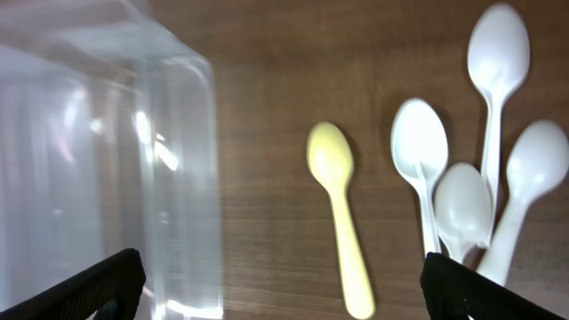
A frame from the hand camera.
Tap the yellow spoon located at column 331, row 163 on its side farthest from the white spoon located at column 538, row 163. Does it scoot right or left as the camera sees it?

Right.

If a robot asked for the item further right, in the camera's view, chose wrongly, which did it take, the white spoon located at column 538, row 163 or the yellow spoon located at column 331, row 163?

The yellow spoon.

